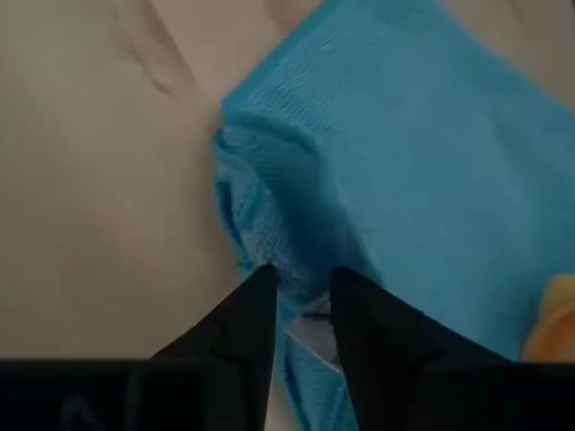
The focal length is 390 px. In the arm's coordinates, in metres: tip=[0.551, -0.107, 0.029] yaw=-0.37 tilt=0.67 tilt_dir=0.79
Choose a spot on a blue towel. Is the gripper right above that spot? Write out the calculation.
Blue towel: pixel (410, 171)
Spot straight below the gripper: (292, 290)
Gap right in the picture ~ 0.049 m
Gap up in the picture ~ 0.047 m
Picture right, in the arm's axes = (cos(yaw), sin(yaw)) = (cos(-0.37), sin(-0.37)) = (0.932, -0.362)
Picture up, in the arm's axes = (-sin(yaw), cos(yaw)) = (0.362, 0.932)
Move = gap right * picture right + gap up * picture up = 0.049 * (0.932, -0.362) + 0.047 * (0.362, 0.932) = (0.063, 0.026) m
New position = tip + move = (0.551, -0.107) + (0.063, 0.026) = (0.614, -0.081) m
Length of the move = sqrt(0.063**2 + 0.026**2) = 0.068 m
Lined up (within 0.02 m)? 0.068 >= 0.02, so no
